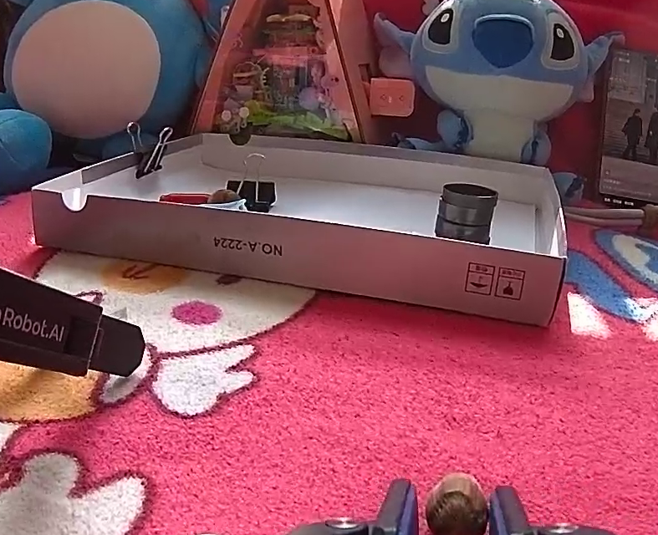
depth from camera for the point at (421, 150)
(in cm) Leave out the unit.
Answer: 49.7
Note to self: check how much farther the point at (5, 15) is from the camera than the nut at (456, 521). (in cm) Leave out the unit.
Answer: 39.6
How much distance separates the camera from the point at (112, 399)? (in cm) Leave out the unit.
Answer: 21.1
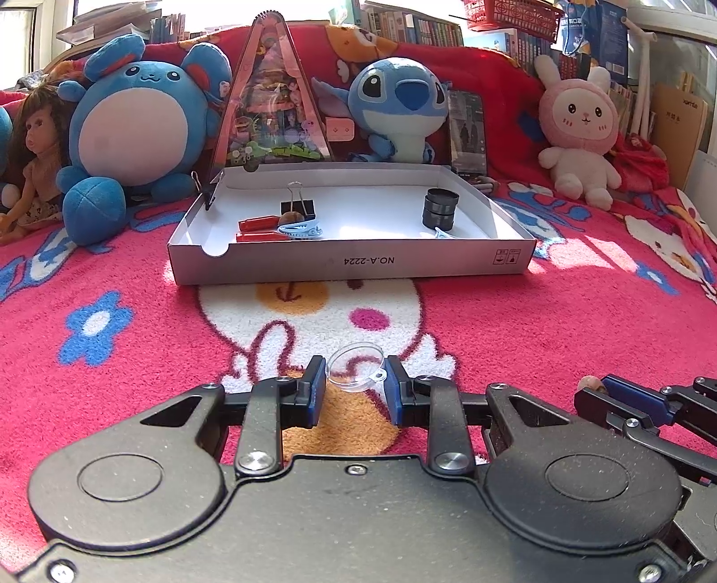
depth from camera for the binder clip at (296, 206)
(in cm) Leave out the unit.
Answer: 32.6
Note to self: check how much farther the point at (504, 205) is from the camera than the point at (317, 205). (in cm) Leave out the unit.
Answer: 5.7
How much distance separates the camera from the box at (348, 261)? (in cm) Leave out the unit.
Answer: 23.9
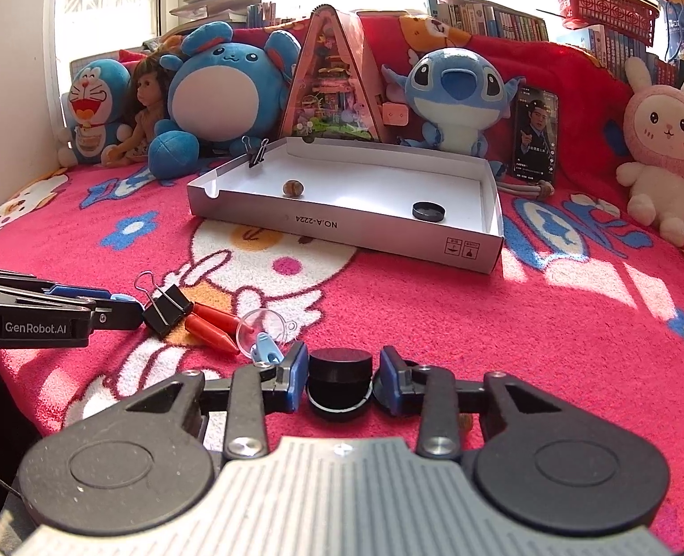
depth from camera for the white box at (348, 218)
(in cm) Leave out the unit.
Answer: 26.2
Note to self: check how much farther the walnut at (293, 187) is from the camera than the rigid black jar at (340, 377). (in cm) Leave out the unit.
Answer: 20.7
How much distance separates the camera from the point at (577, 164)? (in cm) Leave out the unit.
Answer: 41.7
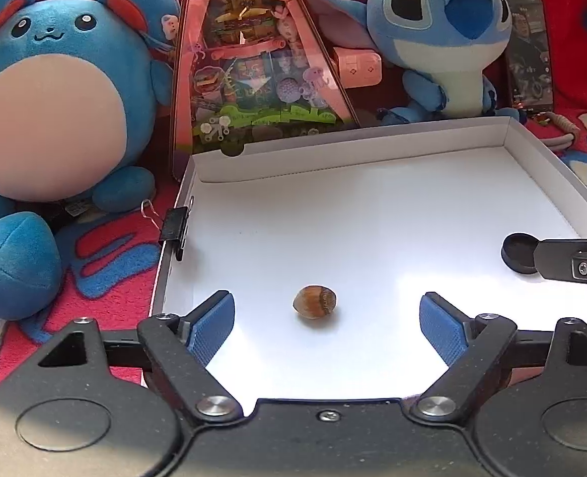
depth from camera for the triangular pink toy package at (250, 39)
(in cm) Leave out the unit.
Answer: 27.2
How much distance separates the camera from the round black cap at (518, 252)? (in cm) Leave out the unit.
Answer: 22.0
